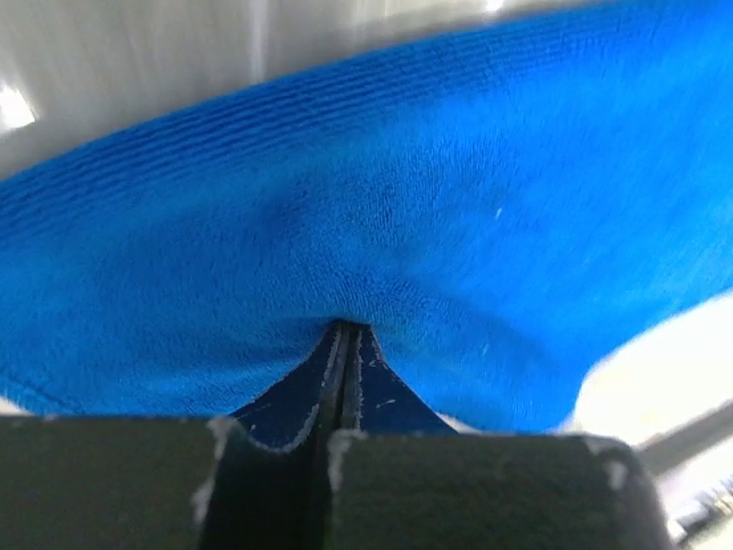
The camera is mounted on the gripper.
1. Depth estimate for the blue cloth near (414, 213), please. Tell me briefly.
Maybe 12.6 centimetres.
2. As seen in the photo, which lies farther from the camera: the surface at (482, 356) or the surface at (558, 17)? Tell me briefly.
Looks like the surface at (482, 356).
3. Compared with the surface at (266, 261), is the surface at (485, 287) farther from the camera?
Yep
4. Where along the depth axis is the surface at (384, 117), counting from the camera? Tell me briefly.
The camera is 10.5 centimetres from the surface at (384, 117).
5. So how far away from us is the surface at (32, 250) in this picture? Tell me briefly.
About 9.7 centimetres from the camera.
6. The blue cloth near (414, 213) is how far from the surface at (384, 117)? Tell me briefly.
Somewhere around 2.8 centimetres.
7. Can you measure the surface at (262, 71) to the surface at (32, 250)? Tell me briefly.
Best guess: 5.5 centimetres.
